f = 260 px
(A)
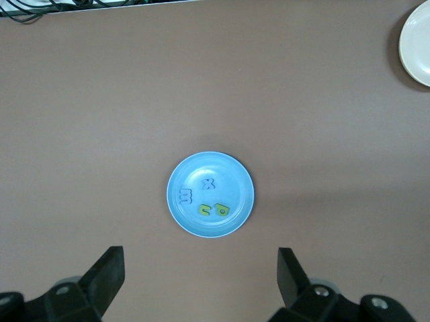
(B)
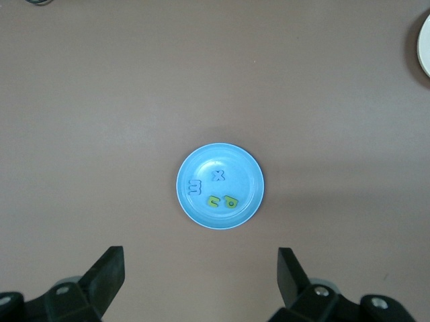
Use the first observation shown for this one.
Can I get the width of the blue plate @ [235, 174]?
I'd put it at 20.1 cm.
